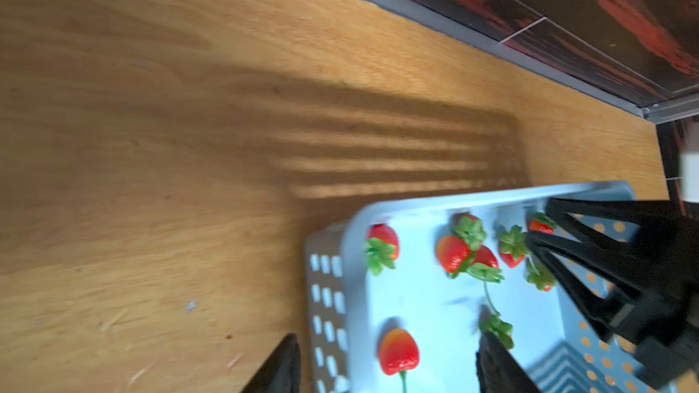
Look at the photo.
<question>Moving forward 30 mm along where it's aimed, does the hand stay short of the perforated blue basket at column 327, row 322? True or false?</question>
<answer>true</answer>
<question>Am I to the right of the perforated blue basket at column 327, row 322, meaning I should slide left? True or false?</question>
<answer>true</answer>
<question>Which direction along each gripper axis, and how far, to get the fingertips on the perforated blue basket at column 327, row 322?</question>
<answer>left 27 mm, down 49 mm and forward 47 mm</answer>
